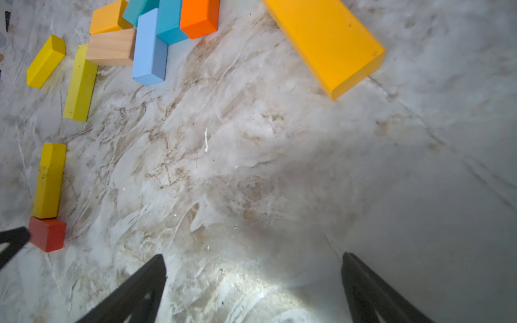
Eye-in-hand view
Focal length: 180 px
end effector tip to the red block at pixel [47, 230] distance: 27.0 centimetres
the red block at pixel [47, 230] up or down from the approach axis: down
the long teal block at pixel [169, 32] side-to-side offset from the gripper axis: left: 7.8 centimetres
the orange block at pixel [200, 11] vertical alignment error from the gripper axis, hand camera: up: 12.2 centimetres
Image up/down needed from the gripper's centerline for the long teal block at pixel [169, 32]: up
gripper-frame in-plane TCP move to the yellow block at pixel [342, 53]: right: 4.5 centimetres, up: 9.2 centimetres
